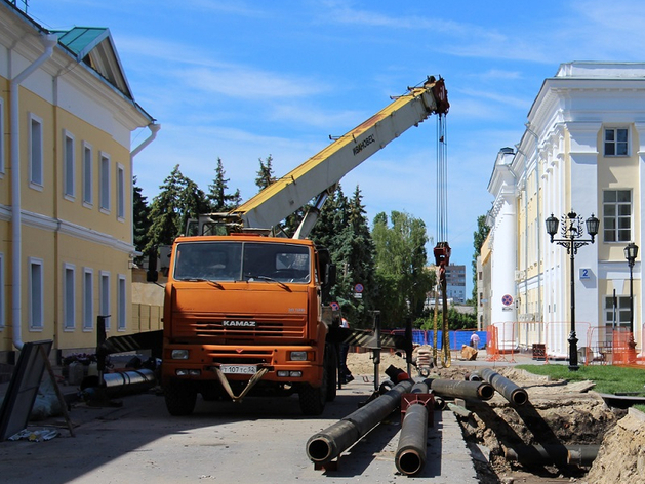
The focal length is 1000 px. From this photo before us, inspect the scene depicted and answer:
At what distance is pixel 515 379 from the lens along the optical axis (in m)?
26.5

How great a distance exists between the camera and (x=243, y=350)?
14.2m

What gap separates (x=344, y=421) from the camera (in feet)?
35.2

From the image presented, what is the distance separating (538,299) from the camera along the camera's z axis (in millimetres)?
49906

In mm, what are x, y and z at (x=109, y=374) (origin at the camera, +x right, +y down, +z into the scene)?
(-3738, 2327, 17438)

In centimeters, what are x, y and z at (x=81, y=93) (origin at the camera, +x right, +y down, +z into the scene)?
(-717, -441, 2961)

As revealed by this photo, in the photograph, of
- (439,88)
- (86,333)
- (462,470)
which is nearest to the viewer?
(462,470)

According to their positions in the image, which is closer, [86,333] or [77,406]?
[77,406]

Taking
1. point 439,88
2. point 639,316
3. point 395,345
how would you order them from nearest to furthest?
point 395,345 → point 439,88 → point 639,316

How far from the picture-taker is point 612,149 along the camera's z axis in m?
41.8

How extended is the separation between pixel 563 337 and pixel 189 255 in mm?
29492

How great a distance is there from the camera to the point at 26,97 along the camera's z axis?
82.1 ft

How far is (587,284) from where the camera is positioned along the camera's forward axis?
40375 millimetres

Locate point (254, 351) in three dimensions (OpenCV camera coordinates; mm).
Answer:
(-970, 1565, 14258)

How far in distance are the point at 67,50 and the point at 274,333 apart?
15.3m

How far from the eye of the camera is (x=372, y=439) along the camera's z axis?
12094mm

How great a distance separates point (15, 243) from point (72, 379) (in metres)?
4.79

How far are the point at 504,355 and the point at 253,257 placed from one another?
3283 centimetres

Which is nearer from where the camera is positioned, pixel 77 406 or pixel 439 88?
pixel 77 406

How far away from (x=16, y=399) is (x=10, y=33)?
13.7 metres

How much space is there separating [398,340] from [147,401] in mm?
4762

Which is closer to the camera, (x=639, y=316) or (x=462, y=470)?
(x=462, y=470)

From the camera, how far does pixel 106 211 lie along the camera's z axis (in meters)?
32.5
